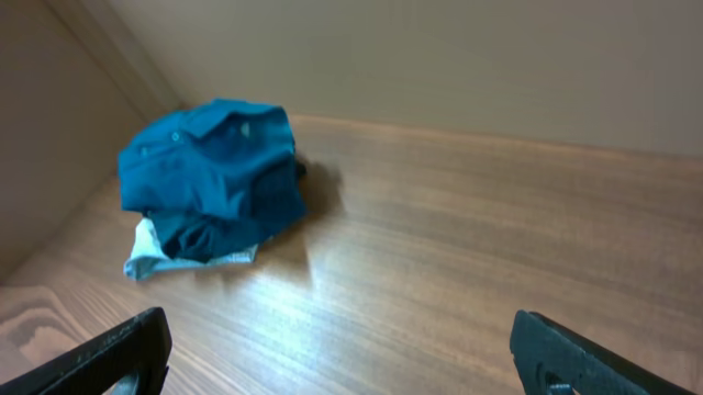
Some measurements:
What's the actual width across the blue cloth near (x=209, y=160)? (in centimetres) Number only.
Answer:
26.7
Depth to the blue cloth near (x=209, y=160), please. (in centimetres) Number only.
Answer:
52.5
